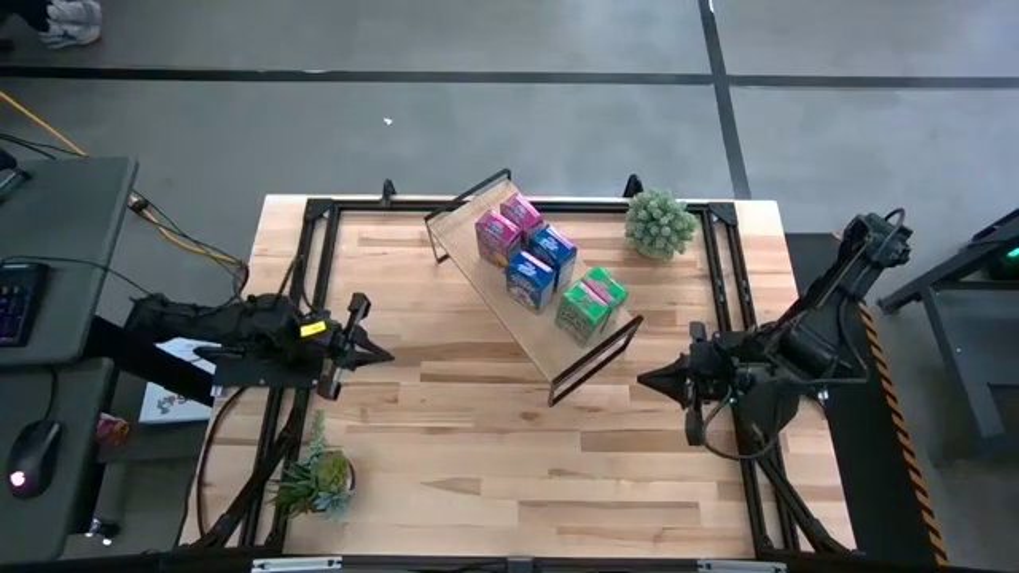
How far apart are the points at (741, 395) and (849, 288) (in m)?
0.206
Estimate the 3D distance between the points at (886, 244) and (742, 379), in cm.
27.5
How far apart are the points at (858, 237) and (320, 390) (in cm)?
85.2
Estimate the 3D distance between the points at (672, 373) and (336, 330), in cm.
53.9
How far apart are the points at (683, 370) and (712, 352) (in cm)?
7.9
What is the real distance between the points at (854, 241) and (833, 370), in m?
0.222
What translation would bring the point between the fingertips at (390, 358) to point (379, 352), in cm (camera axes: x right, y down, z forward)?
-1.7, -1.1, -0.5
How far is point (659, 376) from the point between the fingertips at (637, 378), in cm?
3.4
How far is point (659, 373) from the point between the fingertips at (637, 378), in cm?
3.7
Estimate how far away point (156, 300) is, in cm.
87.8
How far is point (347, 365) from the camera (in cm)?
84.1
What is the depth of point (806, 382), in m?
0.651
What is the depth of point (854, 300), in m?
0.683
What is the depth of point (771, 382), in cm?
61.6
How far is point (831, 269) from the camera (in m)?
0.817
